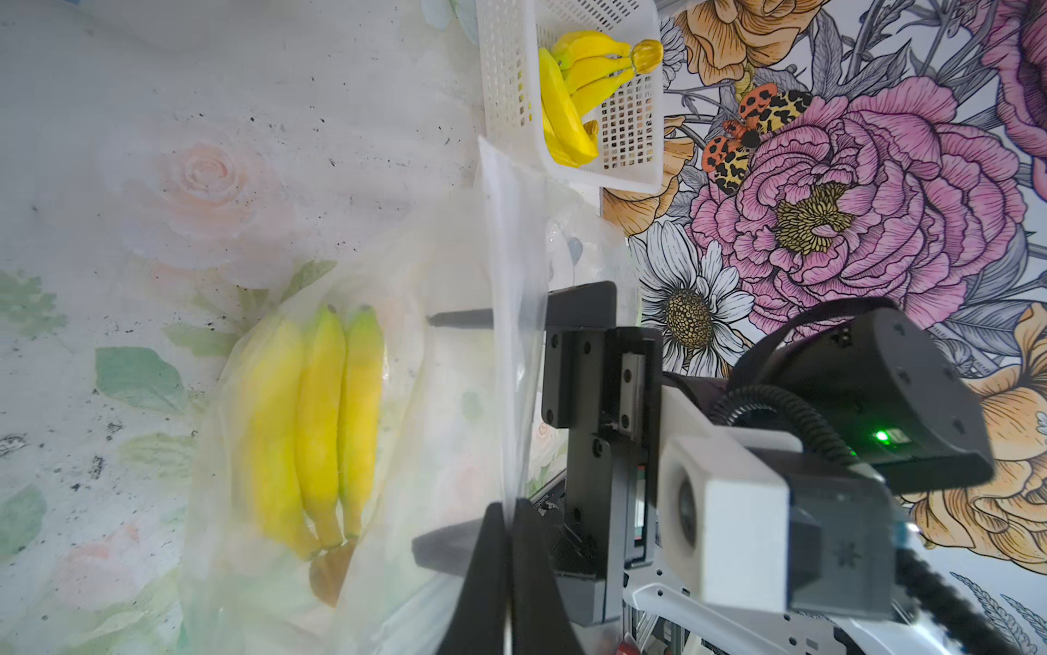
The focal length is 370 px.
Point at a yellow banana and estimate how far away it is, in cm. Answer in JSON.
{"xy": [318, 424], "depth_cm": 23.2}
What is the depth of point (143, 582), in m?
0.229
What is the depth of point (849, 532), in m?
0.088
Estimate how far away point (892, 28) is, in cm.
47.6
